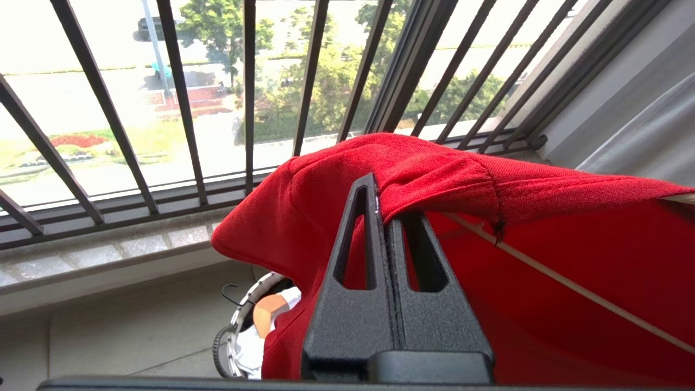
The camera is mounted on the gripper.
<question>Not the pixel distance, the real one: how far is the point at <559, 111> from the point at <620, 87> in mm?</question>
<answer>221 millimeters.</answer>
<question>Could you estimate how far the point at <79, 303> is from the camera in mm?</question>
<answer>1121 millimeters.</answer>
<question>closest to cam between the point at <201, 224> and the point at <599, 86>?</question>
<answer>The point at <201, 224>.</answer>
<question>What depth would a depth sensor at the camera report for the point at <149, 360> in mm?</question>
<answer>1095 millimeters.</answer>
